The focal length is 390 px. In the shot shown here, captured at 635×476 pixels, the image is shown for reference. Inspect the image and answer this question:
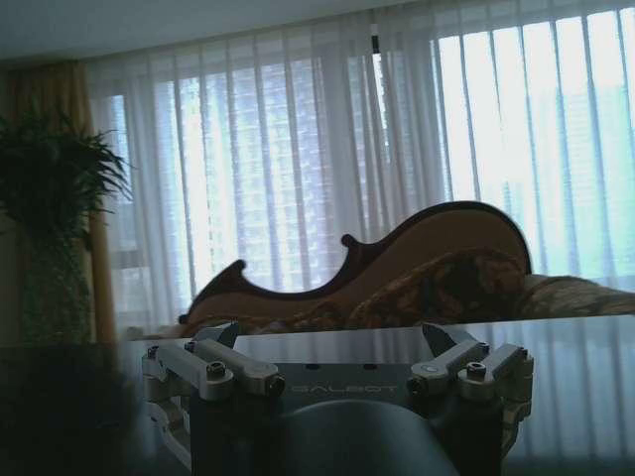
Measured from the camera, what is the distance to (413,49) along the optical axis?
233.7 centimetres

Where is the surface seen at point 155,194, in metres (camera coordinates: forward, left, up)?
(2.552, 1.040, 0.301)

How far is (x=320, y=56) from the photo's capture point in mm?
2394

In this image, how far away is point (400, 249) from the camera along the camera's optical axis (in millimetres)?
1735

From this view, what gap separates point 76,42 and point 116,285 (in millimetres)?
1493

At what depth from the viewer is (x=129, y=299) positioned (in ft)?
8.497

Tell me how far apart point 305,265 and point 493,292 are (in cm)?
122.1

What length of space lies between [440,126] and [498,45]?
0.573m

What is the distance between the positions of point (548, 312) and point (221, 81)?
7.282ft

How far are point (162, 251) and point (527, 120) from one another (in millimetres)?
2377

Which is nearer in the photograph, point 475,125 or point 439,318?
point 439,318

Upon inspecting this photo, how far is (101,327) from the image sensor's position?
2.517 meters

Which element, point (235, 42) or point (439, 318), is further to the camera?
point (235, 42)

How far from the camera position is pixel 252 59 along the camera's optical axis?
245.1 cm

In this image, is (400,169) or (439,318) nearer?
(439,318)

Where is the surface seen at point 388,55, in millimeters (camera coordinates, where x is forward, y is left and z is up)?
(2357, -458, 1133)

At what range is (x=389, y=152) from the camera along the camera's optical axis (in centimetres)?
234.6

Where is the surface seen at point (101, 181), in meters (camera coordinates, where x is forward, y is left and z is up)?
(2.128, 1.166, 0.323)

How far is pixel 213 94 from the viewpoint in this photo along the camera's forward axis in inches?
97.91

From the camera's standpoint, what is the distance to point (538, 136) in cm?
221.8

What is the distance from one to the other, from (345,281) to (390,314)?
0.360 meters
